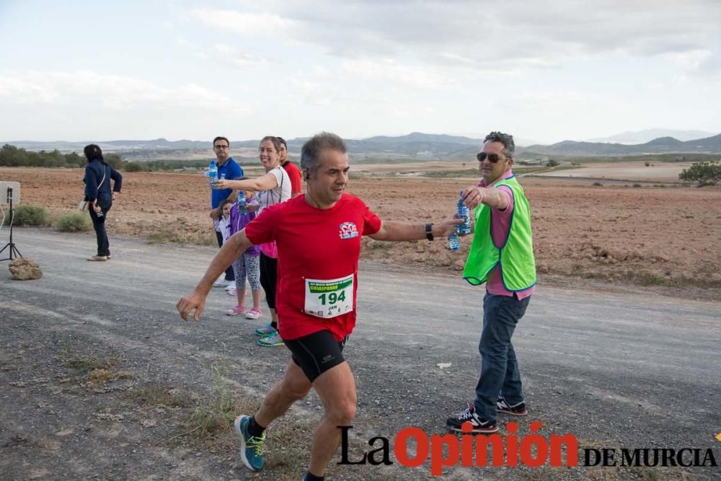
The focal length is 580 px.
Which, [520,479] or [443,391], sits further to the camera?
[443,391]

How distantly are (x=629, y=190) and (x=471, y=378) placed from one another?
122ft

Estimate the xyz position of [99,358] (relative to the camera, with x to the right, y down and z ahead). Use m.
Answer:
(-2.64, 1.20, 5.91)

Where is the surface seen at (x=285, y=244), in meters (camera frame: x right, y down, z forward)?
(-0.44, 0.03, 3.39)

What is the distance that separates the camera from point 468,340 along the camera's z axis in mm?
6727

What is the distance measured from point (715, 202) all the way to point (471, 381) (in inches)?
1023

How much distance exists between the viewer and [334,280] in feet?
11.1

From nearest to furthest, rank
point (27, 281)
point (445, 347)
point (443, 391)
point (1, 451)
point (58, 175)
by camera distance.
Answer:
point (1, 451) < point (443, 391) < point (445, 347) < point (27, 281) < point (58, 175)

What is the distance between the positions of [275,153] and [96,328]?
3.03 m

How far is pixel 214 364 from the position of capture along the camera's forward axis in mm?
5812

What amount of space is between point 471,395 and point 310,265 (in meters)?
2.48

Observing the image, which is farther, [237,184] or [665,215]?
[665,215]

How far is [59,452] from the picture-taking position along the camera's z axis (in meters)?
4.13

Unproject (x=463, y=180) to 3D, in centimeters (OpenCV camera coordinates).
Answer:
(1029, -595, 5800)

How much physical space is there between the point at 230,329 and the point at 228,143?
8.57 feet

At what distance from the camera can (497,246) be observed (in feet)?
13.8

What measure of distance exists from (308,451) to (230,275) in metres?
5.52

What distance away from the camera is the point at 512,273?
4.19 metres

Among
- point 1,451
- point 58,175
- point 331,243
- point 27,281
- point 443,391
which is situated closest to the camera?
point 331,243

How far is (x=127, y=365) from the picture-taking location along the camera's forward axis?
574 centimetres

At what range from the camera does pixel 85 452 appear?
4133 millimetres

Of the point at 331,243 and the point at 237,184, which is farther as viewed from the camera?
the point at 237,184

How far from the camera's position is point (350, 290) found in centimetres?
350
